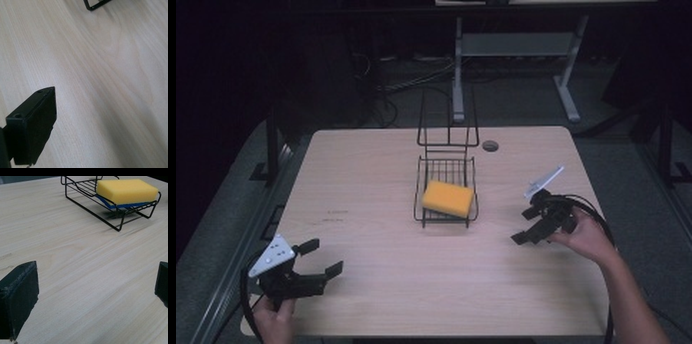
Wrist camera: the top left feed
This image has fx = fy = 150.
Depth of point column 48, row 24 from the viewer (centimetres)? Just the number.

18.7

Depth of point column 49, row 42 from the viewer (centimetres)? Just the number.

18.0

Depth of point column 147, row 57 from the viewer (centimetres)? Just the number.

14.6

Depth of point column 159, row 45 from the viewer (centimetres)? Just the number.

14.5

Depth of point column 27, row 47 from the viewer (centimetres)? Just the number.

18.7

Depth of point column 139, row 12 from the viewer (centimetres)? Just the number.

15.9

